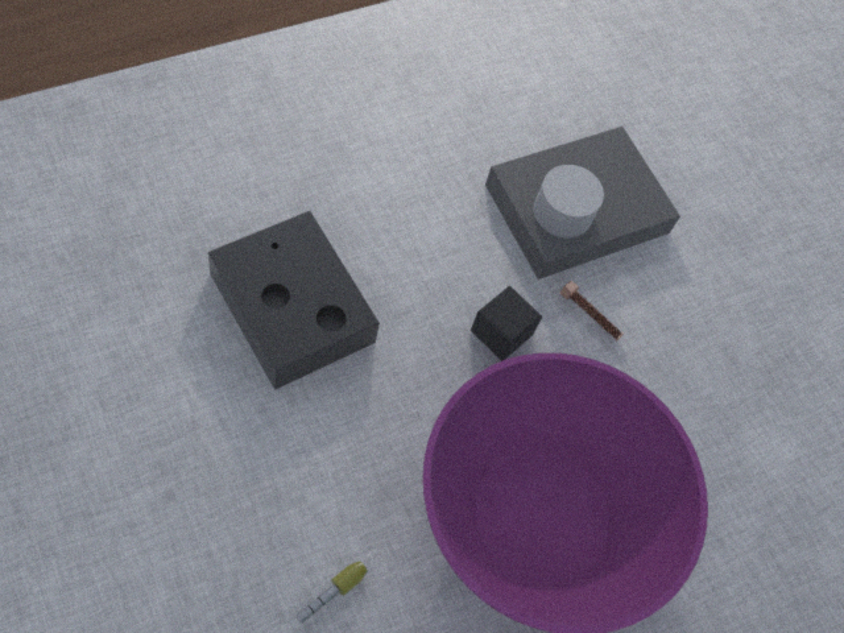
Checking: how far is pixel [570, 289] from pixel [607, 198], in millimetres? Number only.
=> 80
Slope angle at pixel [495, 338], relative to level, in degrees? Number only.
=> 89
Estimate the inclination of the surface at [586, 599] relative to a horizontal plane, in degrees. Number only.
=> 50
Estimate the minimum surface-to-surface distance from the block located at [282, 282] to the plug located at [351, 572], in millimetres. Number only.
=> 127
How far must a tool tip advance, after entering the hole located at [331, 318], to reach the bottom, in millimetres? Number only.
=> 11
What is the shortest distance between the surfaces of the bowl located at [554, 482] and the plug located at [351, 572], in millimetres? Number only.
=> 52
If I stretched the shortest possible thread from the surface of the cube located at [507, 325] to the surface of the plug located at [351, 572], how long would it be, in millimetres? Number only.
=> 171
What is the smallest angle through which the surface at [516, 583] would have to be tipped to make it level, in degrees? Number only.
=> 46
